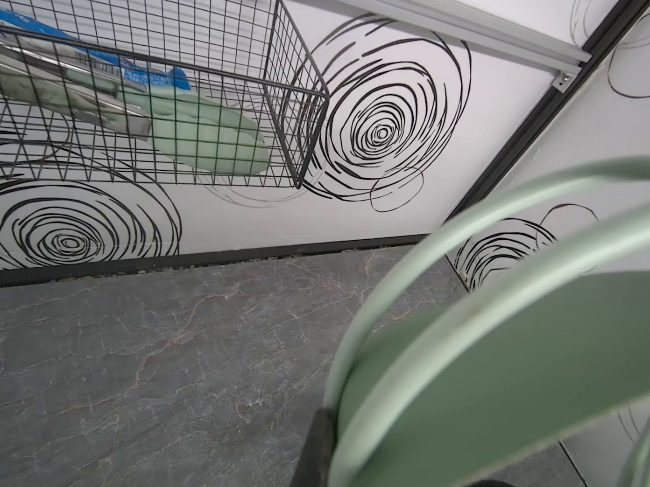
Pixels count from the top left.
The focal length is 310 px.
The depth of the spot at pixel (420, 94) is 48.1 centimetres.
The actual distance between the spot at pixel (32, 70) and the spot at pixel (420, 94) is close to 45.5 centimetres.
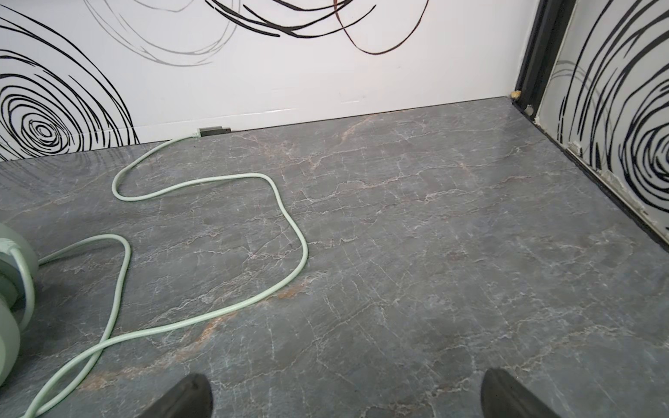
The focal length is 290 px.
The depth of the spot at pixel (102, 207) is 34.3 centimetres.
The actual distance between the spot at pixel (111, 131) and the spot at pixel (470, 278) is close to 56.9 centimetres.
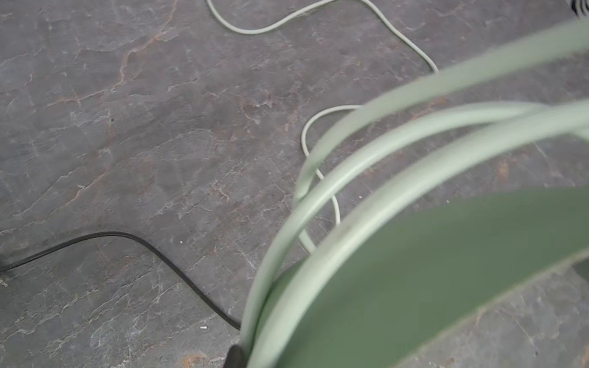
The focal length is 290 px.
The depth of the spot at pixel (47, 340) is 19.8 centimetres.
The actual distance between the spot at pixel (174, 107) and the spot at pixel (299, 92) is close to 14.0 centimetres.
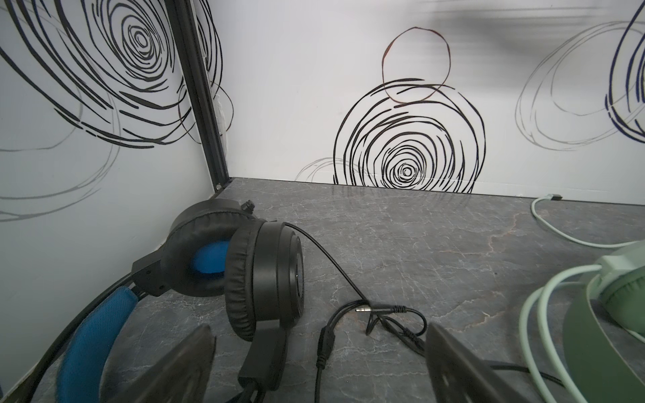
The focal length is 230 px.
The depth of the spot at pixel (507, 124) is 43.6 centimetres.
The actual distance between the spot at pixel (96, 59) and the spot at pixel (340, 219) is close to 38.6 centimetres.
